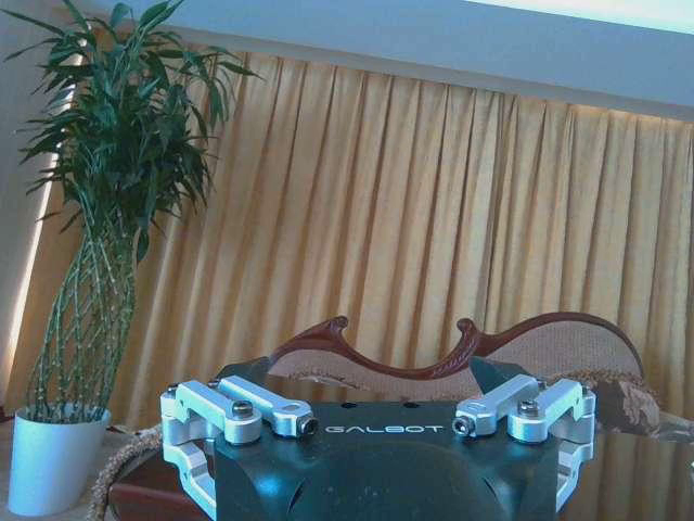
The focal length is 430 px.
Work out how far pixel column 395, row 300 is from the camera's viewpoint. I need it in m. Approximately 2.441 m.
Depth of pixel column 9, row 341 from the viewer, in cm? Approximately 234.6 cm.
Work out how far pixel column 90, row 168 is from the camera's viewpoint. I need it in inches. Approximately 65.7 in.
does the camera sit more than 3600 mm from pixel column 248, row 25 No.
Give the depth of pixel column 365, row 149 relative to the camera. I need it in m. Approximately 2.511 m.
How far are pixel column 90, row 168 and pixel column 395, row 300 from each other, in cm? Approximately 160.6 cm.
